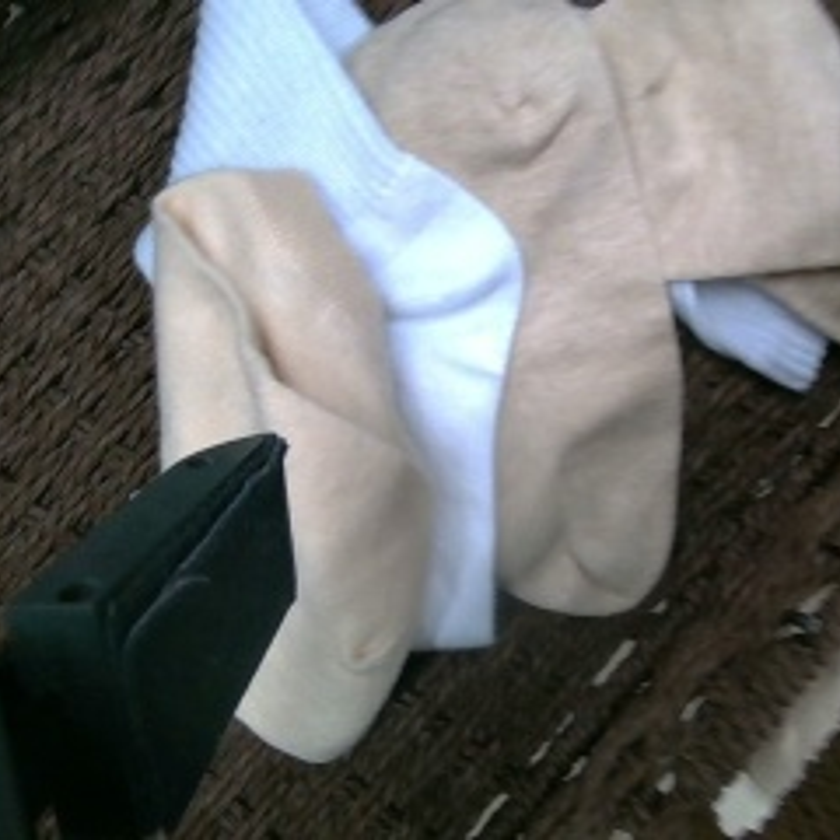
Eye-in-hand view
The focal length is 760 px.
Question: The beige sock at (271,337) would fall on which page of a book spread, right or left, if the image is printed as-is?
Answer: left

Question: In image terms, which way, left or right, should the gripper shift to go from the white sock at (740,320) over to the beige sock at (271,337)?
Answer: left

